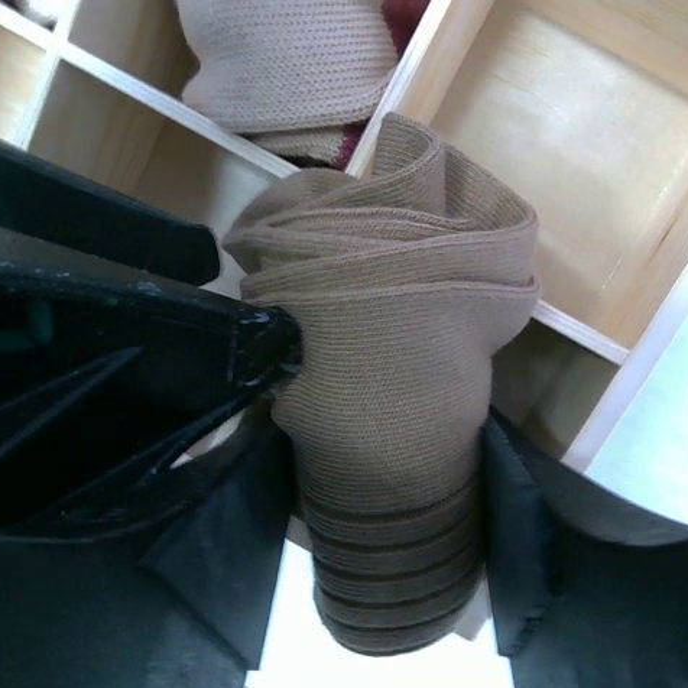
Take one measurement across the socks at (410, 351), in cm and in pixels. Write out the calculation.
True size ≈ 8.8 cm
Opposite edges: (365, 175), (473, 595)
Apparent size = sqrt((473 - 365)^2 + (595 - 175)^2) = 434 px
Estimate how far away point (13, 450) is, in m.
0.067
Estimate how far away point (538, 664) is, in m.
0.079
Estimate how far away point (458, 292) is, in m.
0.096
